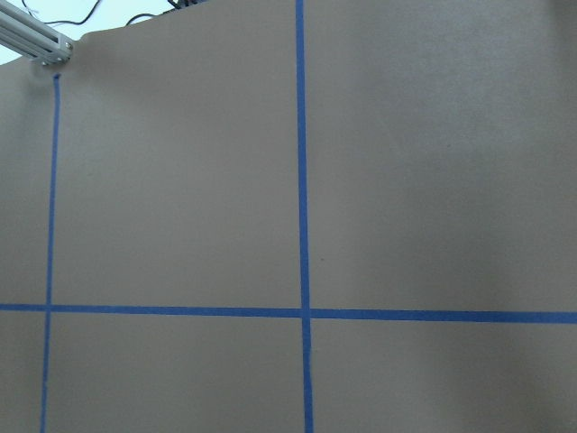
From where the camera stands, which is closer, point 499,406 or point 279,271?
point 499,406

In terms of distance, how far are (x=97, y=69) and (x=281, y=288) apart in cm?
43.1

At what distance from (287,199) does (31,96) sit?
485mm

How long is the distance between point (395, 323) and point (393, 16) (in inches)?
12.85

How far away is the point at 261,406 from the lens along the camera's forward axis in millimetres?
457

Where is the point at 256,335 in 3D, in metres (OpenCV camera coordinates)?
(-0.036, 0.136, 0.470)

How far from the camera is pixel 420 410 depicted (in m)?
0.40

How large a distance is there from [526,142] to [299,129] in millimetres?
231

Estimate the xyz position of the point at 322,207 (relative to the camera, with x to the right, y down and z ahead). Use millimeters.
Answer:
(37, -9, 458)

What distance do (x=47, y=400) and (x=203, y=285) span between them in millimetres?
300

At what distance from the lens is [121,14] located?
75.9 centimetres

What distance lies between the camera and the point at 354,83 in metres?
0.46

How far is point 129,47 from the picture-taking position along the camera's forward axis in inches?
23.45

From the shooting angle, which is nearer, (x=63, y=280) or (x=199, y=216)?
(x=199, y=216)

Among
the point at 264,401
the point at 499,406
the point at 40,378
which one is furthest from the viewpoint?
the point at 40,378

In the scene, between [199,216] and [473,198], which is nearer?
[473,198]

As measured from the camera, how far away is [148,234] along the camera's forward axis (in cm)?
54.4

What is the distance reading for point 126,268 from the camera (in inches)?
21.70

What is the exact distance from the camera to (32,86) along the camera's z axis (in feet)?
2.18

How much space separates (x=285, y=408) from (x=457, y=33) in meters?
0.43

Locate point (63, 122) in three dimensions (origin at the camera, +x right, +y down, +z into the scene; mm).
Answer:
(-341, -141, 629)

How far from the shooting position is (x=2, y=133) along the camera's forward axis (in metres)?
0.68

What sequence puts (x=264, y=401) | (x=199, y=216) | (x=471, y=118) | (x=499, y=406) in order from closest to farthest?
(x=499, y=406), (x=471, y=118), (x=264, y=401), (x=199, y=216)
